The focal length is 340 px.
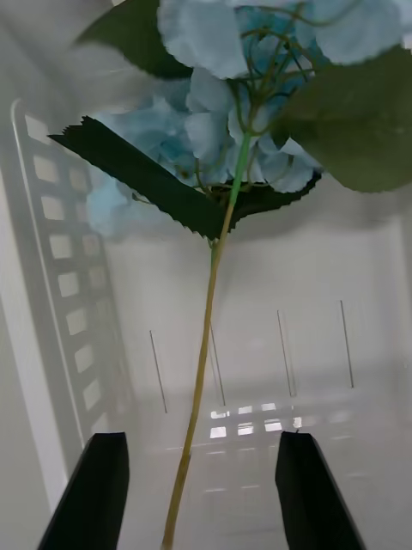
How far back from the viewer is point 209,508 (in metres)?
0.223

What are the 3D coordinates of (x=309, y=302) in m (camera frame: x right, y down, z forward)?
(0.086, 0.022, 0.275)

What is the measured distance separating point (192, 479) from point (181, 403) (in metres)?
0.060

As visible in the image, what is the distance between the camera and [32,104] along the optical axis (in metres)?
0.215

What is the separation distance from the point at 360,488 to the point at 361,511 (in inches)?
0.73

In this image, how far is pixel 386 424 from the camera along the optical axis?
0.902ft

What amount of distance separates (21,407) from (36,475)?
6.7cm

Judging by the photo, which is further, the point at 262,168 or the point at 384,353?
the point at 384,353

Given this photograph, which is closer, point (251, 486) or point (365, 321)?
point (251, 486)

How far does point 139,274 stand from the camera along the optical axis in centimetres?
28.4

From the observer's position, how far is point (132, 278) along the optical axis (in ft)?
0.933

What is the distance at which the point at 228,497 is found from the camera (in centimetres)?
23.0

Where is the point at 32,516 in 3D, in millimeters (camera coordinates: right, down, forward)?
(-163, 228, 315)

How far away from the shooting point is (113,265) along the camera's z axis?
0.932 ft

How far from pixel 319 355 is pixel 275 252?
0.093 m

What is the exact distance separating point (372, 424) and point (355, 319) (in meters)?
0.088

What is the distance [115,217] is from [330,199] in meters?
0.175

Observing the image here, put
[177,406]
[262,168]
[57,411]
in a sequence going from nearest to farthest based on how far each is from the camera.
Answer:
1. [57,411]
2. [262,168]
3. [177,406]

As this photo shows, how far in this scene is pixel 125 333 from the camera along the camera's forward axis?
289 mm

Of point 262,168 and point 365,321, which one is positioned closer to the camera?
point 262,168

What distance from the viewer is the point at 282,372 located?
11.10 inches

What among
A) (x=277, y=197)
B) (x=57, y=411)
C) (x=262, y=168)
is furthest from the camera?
(x=277, y=197)

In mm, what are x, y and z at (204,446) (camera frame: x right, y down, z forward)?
(1, 144, 282)
